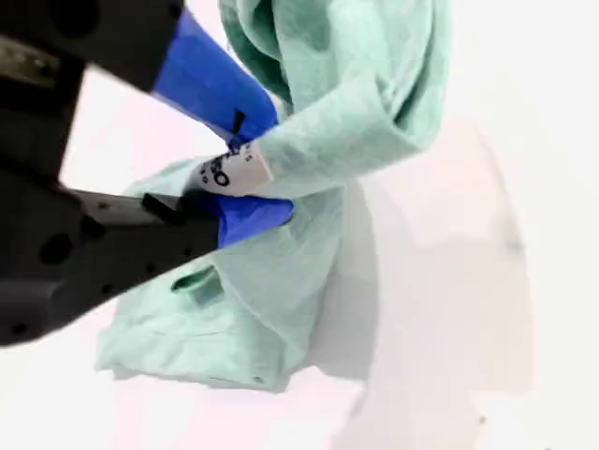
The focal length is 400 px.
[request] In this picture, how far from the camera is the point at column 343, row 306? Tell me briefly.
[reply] Around 7.4 inches.
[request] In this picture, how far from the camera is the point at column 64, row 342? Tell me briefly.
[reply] Around 11.4 inches.
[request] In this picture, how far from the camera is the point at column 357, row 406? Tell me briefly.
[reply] Around 6.7 inches.
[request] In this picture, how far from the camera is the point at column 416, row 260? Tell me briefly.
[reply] Around 7.0 inches.
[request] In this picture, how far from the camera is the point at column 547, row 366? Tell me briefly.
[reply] Around 5.5 inches.
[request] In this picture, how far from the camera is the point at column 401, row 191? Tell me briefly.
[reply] Around 7.6 inches.
